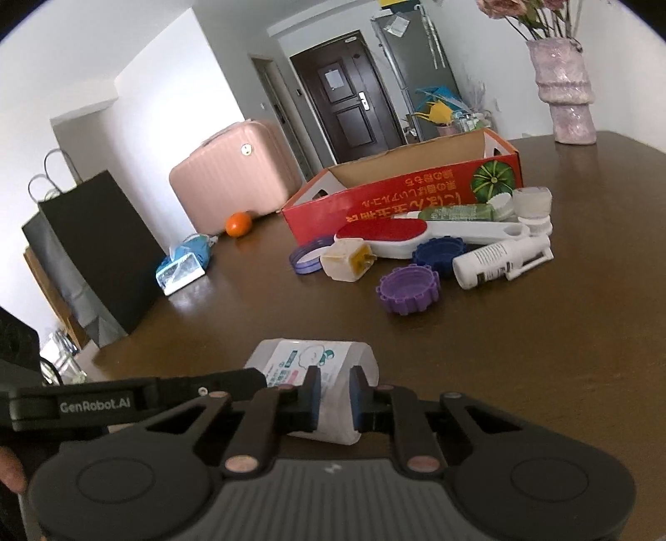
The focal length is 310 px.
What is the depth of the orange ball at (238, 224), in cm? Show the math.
Physical size ≈ 6.2 cm
Endpoints: (225, 224), (252, 224)
Size in pixels = 252 − 225 = 27 px
Distance = focal length × physical size / size in pixels = 310 × 6.2 / 27 = 71.2 cm
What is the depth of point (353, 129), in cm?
430.9
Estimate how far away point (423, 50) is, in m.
2.149
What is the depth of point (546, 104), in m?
0.829
